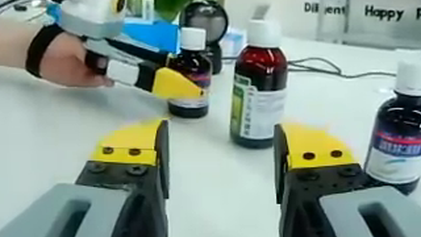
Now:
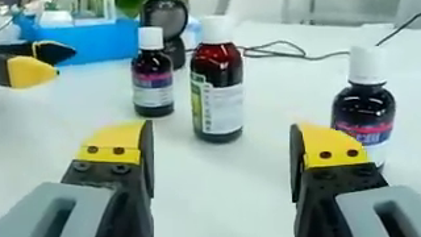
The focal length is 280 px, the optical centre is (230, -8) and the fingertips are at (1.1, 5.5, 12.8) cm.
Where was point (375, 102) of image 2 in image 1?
[419, 114]
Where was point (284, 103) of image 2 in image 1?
[318, 116]
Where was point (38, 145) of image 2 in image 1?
[65, 137]
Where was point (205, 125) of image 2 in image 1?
[244, 129]
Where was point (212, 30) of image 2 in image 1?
[260, 34]
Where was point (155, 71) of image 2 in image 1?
[195, 72]
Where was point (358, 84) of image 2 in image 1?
[404, 95]
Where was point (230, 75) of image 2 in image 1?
[275, 80]
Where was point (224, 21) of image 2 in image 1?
[271, 26]
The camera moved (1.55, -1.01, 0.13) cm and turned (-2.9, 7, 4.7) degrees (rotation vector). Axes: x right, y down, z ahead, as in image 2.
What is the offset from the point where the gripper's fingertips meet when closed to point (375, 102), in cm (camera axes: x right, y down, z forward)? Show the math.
Same point in image 1: (419, 114)
Lens distortion: too large to triangulate
Estimated depth ≈ 15.4 cm
Right of the camera ≈ 9.5 cm
Down from the camera ≈ 7.2 cm
Offset = (right, down, depth) - fingertips = (9.5, 7.2, 15.4) - (1.1, 5.5, 12.8) = (8.4, 1.7, 2.6) cm
Is that point where the fingertips would close? no
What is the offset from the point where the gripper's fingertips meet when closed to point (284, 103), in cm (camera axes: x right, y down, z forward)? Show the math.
Same point in image 1: (318, 116)
Lens distortion: too large to triangulate
Estimated depth ≈ 32.4 cm
Right of the camera ≈ 6.7 cm
Down from the camera ≈ 13.8 cm
Offset = (right, down, depth) - fingertips = (6.7, 13.8, 32.4) - (1.1, 5.5, 12.8) = (5.6, 8.3, 19.6) cm
Is that point where the fingertips would close? no
